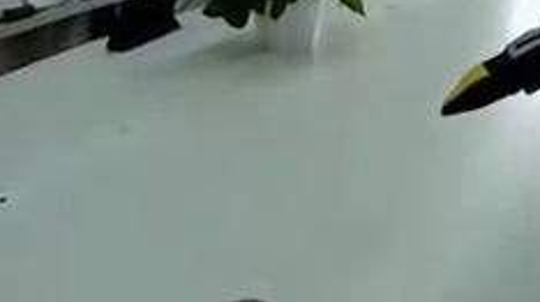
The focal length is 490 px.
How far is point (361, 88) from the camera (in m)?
0.779
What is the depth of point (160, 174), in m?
0.559
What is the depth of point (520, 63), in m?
0.333
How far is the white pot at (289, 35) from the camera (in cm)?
99.6
